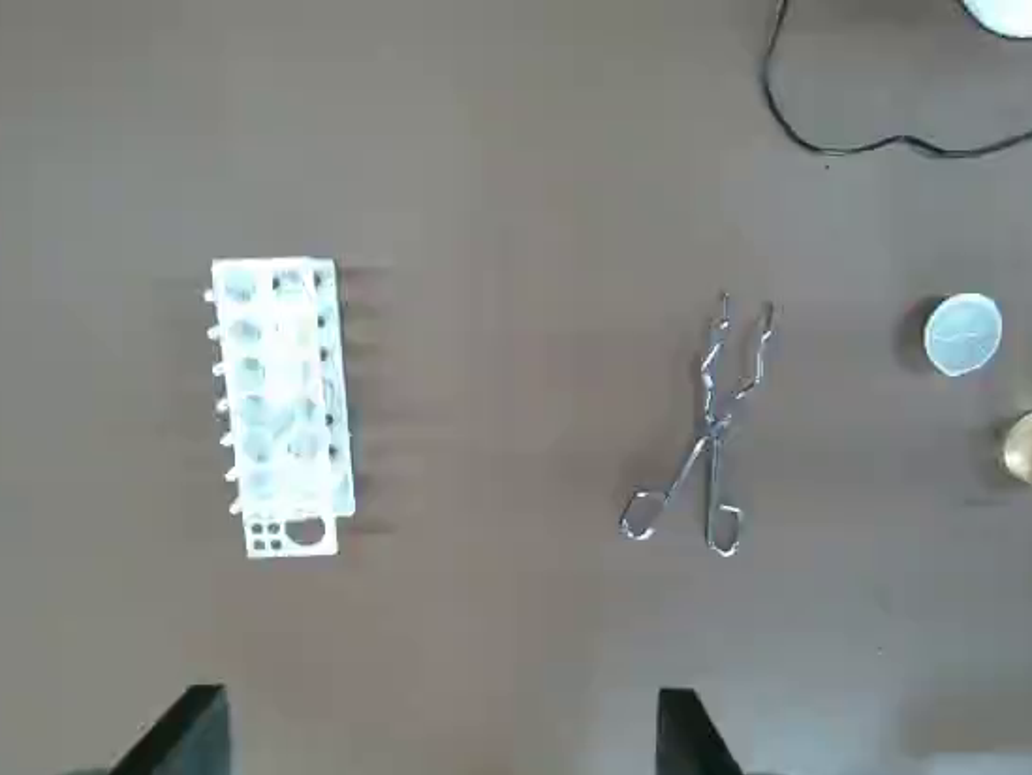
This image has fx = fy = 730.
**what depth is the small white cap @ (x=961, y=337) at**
0.610 meters.

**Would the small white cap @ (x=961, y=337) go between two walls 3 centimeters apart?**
No.

